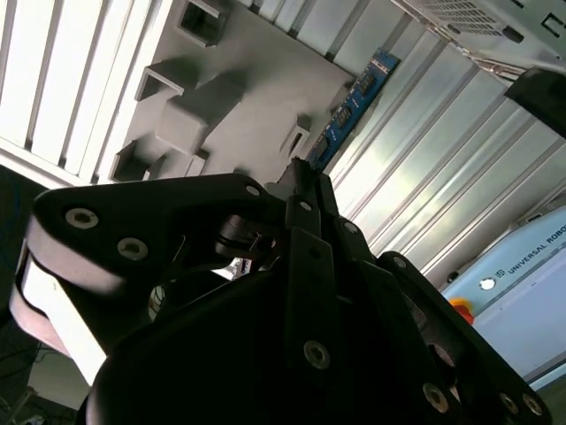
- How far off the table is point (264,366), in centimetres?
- Approx. 30.9 cm
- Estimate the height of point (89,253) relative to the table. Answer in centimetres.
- Approx. 30.0 cm
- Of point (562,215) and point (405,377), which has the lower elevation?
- Point (562,215)
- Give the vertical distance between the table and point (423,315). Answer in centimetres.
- Approx. 27.0 cm
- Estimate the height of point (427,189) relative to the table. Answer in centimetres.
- Approx. 0.0 cm
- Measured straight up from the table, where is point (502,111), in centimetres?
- Approx. 0.0 cm
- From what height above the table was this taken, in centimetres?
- Approx. 35.2 cm
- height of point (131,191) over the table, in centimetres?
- Approx. 27.6 cm
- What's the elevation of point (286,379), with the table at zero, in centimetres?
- Approx. 31.2 cm
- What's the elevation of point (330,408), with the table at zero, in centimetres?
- Approx. 31.4 cm
